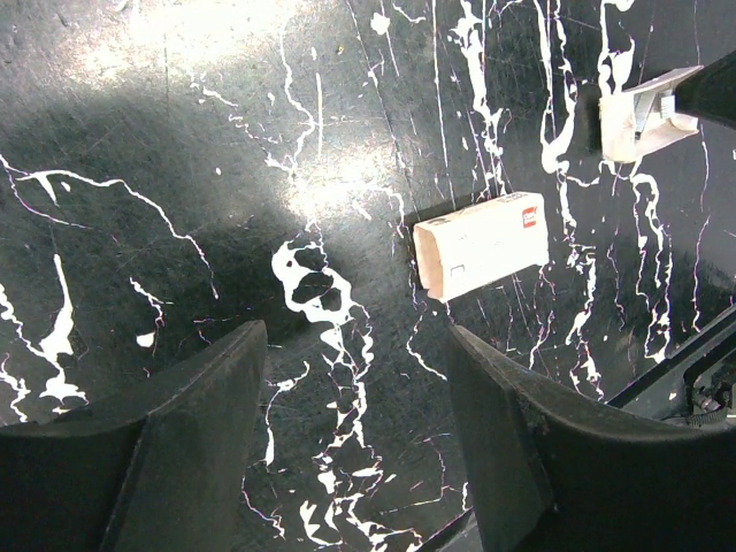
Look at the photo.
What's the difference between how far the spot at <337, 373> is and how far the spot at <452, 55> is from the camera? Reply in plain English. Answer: Something like 2.6 cm.
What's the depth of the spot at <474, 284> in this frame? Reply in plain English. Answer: Close to 18.6 cm.
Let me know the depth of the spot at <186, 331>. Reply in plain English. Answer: 16.2 cm.
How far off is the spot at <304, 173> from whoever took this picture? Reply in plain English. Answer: Roughly 16.1 cm.
